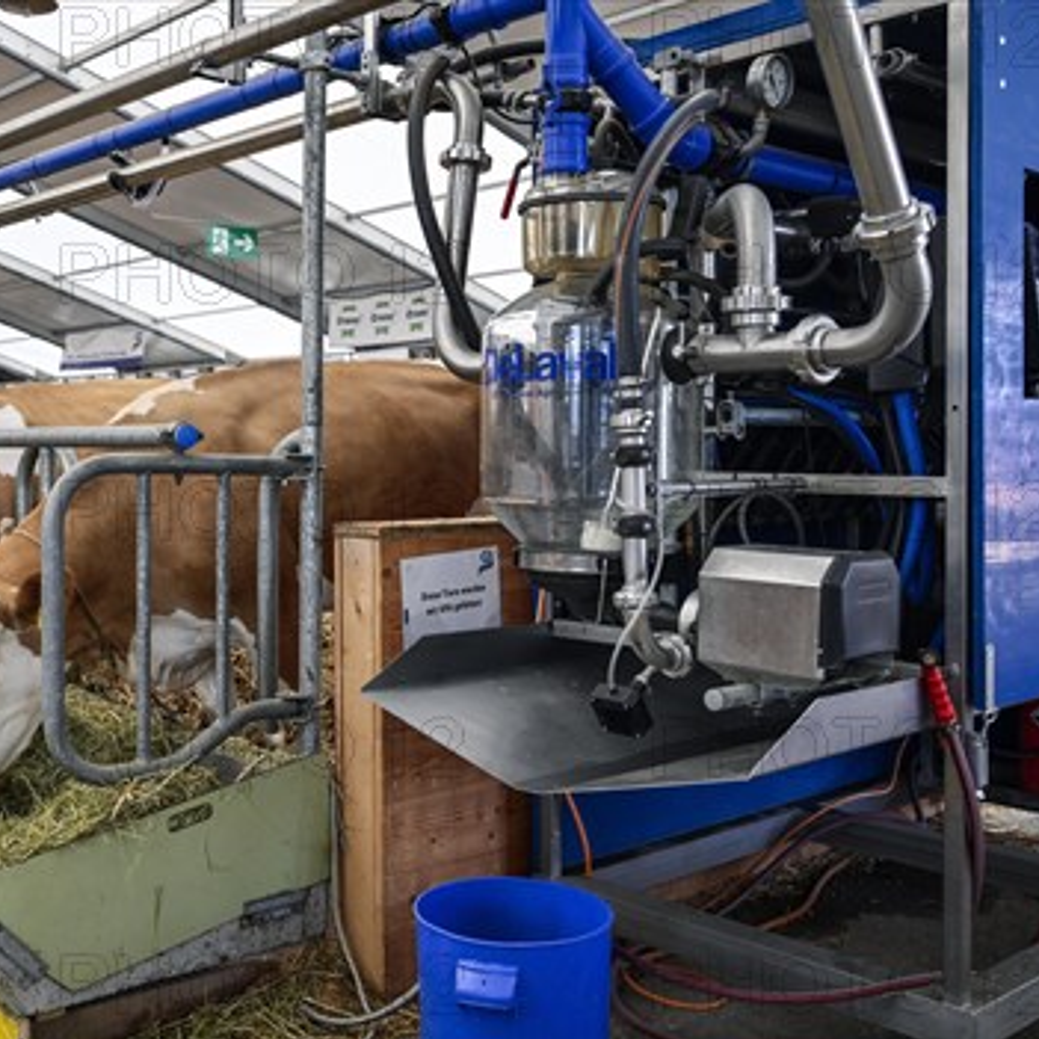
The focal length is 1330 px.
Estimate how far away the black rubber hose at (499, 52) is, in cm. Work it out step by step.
Opposite edges: (455, 65), (544, 44)
Physical size ≈ 17.0 cm
Size in pixels = √((544 - 455)² + (65 - 44)²) = 91 px
Depth = focal length × physical size / size in pixels = 1330 × 17.0 / 91 = 248.5 cm
